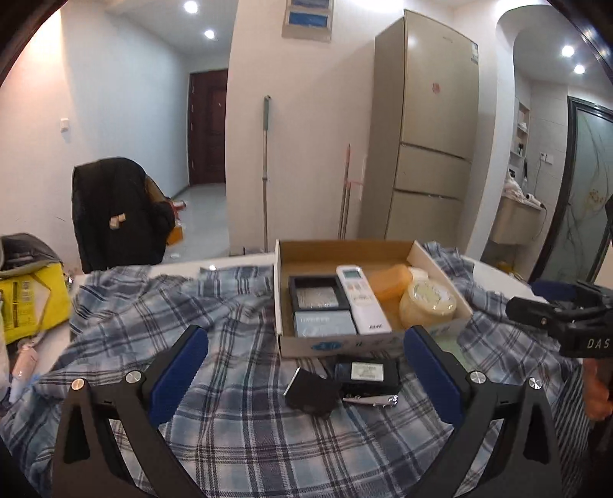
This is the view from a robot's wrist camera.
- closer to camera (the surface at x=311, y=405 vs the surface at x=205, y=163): The surface at x=311, y=405.
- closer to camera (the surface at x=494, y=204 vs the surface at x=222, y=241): The surface at x=494, y=204.
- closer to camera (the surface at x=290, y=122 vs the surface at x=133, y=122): The surface at x=290, y=122.
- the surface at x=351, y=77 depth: 1.20 metres.
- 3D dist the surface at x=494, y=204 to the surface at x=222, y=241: 2.32 metres.
